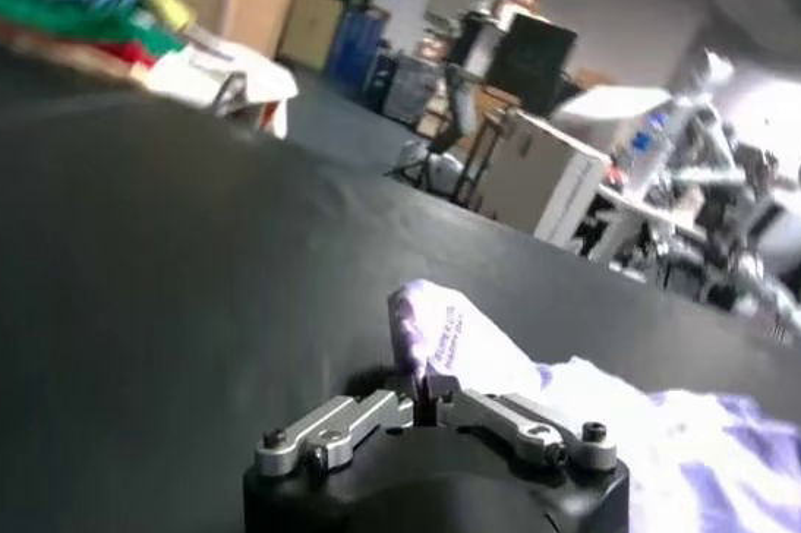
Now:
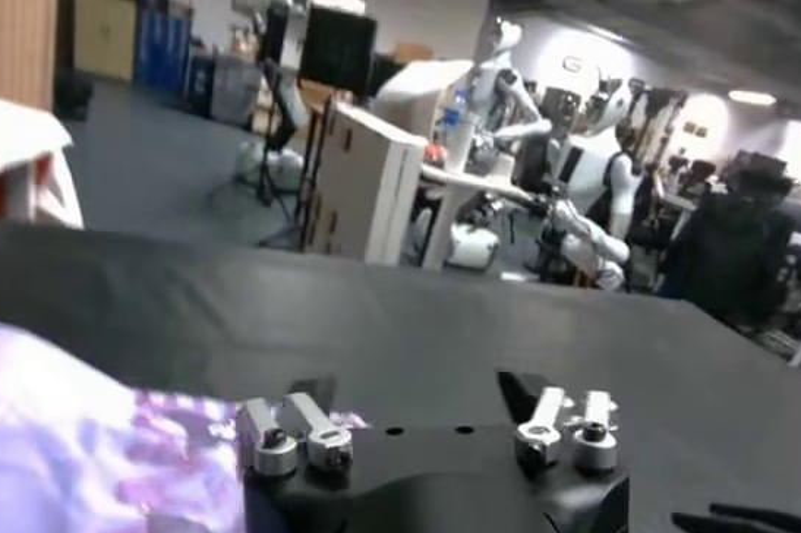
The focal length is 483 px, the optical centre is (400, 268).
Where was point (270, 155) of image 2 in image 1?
[432, 155]
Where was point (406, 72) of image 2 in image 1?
[591, 94]
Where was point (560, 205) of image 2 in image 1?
[744, 262]
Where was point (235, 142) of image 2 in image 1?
[400, 139]
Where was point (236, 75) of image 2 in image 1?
[415, 76]
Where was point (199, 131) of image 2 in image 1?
[370, 122]
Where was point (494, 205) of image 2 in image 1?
[659, 248]
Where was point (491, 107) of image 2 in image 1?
[677, 147]
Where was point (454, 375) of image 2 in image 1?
[654, 368]
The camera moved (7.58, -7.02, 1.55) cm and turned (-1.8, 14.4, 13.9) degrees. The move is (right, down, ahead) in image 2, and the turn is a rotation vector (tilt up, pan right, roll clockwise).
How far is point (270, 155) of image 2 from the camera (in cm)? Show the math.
In image 1: (432, 155)
Lens distortion: small
Corrected for the turn = (432, 155) rotated by (1.8, -14.4, -13.9) degrees = (279, 147)
Disparity in x = 279 - 270 = 9 px, too small to triangulate
Depth by eye ≈ 375.6 cm
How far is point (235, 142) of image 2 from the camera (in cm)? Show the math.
In image 1: (400, 139)
Lens distortion: small
Corrected for the turn = (400, 139) rotated by (1.8, -14.4, -13.9) degrees = (241, 136)
Disparity in x = 241 - 235 = 6 px, too small to triangulate
Depth by eye ≈ 500.8 cm
